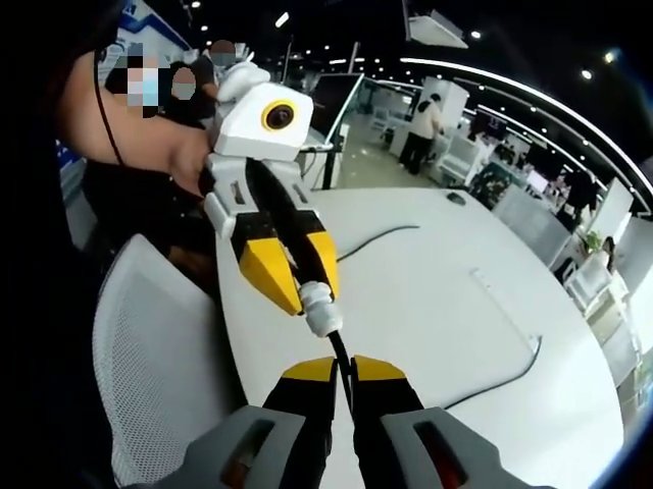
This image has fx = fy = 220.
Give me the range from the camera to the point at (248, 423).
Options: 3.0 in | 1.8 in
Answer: 1.8 in
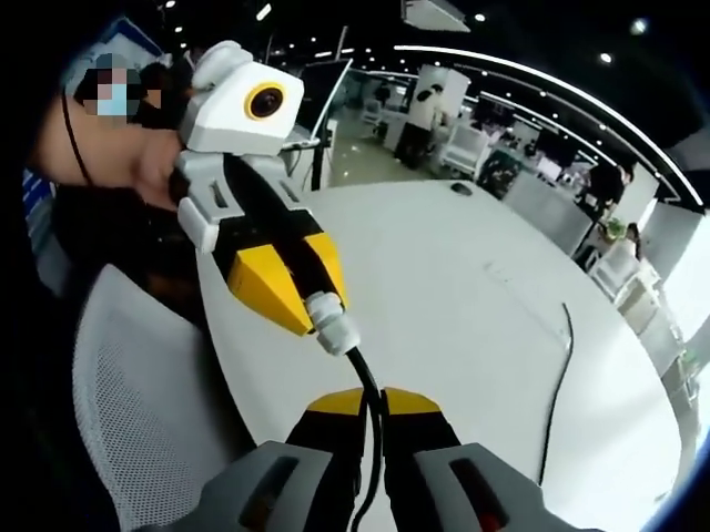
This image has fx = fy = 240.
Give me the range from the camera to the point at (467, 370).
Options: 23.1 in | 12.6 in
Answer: 12.6 in
